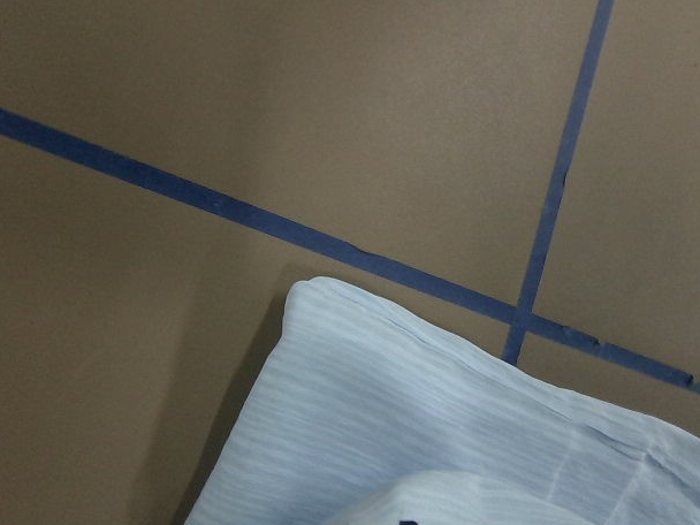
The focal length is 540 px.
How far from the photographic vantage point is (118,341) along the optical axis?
22.0 cm

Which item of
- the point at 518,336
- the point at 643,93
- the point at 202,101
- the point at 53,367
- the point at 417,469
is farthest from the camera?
the point at 643,93

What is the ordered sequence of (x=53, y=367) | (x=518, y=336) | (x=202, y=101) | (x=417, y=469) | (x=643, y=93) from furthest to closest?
(x=643, y=93) > (x=518, y=336) > (x=417, y=469) > (x=202, y=101) > (x=53, y=367)

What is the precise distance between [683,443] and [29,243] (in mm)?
351

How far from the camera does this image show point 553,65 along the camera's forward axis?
292mm

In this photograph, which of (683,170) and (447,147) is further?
(683,170)

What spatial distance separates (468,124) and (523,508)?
19.1cm

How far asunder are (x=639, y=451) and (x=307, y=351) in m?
0.200

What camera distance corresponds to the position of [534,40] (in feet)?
0.948

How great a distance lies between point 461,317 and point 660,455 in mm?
149

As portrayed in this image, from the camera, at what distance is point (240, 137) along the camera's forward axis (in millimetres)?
239

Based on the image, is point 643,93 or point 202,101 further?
point 643,93

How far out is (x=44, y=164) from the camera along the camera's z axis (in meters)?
0.215

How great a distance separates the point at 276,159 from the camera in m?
0.243

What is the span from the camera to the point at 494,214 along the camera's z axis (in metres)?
0.276

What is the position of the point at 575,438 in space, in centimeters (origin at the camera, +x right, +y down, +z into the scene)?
(11.9, 9.3, 28.2)

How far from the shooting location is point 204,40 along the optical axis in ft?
0.773

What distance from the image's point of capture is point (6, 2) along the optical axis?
0.698ft

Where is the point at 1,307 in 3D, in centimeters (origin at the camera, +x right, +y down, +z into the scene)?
(-13.6, 1.8, 20.9)

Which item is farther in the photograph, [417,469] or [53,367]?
[417,469]

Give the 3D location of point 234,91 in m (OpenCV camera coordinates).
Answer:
(-0.051, -0.076, 0.239)

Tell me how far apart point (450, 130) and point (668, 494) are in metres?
0.241

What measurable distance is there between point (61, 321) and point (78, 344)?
1.1 cm
